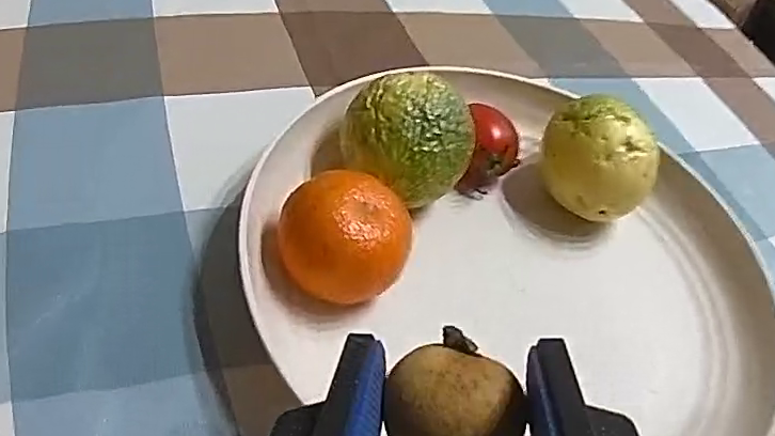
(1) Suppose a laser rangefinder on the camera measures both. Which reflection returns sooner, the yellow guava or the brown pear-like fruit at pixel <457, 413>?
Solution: the brown pear-like fruit
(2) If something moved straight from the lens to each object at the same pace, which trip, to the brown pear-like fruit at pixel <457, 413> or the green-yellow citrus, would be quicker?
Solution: the brown pear-like fruit
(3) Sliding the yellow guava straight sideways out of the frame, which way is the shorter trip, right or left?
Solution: right
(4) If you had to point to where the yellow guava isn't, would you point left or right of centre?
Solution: left
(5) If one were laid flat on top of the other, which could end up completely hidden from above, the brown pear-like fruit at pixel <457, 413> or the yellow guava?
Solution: the brown pear-like fruit
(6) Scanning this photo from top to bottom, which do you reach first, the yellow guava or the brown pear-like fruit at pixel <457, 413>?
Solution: the yellow guava
